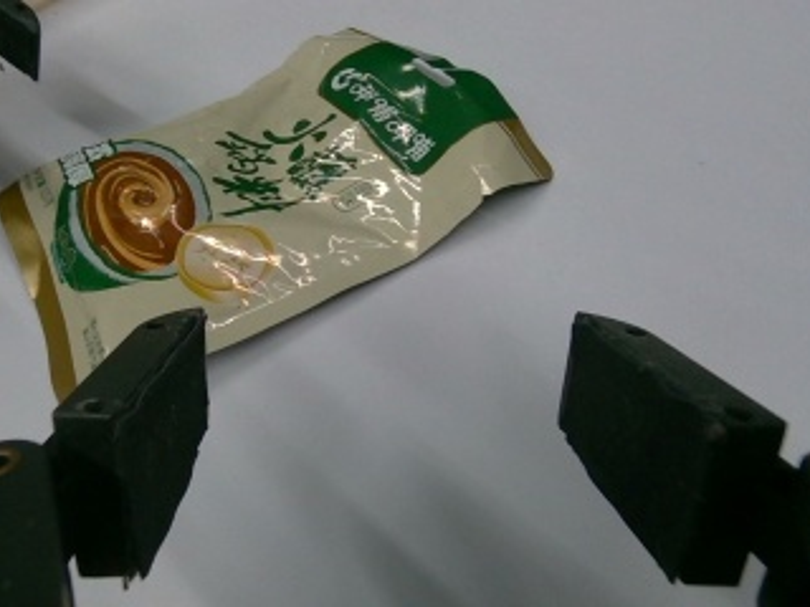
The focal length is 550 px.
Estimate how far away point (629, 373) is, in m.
0.079
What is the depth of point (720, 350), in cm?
14.2
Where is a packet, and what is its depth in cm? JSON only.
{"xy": [239, 211], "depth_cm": 18.1}
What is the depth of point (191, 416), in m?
0.087
